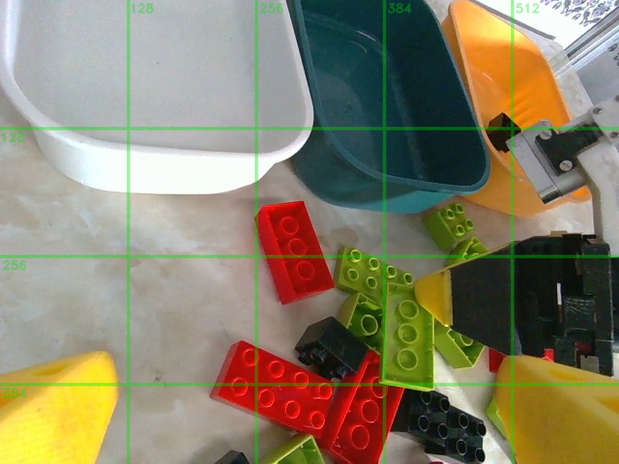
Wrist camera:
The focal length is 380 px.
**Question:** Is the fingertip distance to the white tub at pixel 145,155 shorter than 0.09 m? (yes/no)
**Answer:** no

